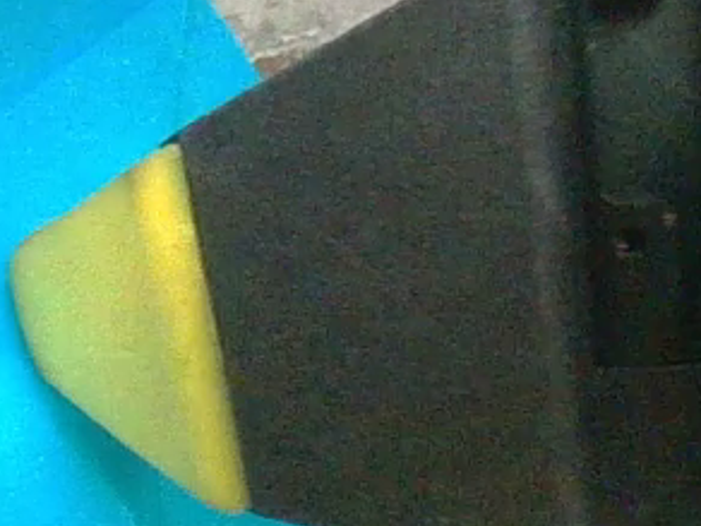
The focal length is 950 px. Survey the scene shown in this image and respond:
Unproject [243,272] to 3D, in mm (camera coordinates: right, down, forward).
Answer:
(-9, 1, 84)

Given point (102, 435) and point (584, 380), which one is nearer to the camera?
point (584, 380)

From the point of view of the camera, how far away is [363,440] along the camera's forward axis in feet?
0.281

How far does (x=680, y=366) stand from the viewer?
0.281 feet

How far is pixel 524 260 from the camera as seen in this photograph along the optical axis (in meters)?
0.080

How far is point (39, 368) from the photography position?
113 millimetres

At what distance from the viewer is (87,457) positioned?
0.398 ft

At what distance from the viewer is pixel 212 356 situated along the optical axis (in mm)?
87

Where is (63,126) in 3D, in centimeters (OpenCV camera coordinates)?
(-3.5, -1.6, 11.9)

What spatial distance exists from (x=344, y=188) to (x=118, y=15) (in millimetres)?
56

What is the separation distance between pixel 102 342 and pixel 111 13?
1.82 inches

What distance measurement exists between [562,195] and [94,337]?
0.050 meters

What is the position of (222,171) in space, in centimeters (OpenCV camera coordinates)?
(-1.1, -0.8, 8.3)

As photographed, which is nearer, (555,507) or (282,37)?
(555,507)

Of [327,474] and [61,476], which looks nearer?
[327,474]

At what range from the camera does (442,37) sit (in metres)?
0.078

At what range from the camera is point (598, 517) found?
0.287 ft

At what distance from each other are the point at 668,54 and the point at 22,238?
3.01 inches

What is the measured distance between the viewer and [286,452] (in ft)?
0.287

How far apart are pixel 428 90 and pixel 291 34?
0.210 feet
